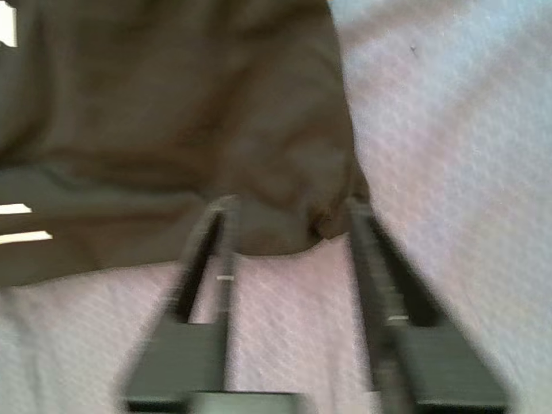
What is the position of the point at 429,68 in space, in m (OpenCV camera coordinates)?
(0.074, -0.067, 0.181)

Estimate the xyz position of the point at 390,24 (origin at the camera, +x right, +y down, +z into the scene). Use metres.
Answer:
(0.055, -0.088, 0.179)

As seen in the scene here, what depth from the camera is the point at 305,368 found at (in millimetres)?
219

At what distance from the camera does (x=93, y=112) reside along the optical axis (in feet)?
0.599

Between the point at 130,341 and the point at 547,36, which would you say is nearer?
the point at 547,36

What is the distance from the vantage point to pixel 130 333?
239mm

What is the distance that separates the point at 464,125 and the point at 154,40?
15.7cm

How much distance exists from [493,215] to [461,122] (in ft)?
0.166

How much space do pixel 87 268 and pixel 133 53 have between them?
0.437 ft

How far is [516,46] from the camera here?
17.6 cm

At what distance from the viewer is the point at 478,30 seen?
0.176m

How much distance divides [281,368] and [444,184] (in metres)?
0.139

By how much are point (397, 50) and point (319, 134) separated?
0.055 metres

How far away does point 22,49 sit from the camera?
173mm

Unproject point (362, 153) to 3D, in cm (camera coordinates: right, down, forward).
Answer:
(4.4, -2.7, 19.1)

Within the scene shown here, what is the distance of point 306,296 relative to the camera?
0.696ft

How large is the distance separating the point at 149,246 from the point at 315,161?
0.352ft

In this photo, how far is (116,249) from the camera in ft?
0.717

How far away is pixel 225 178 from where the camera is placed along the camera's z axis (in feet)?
0.629
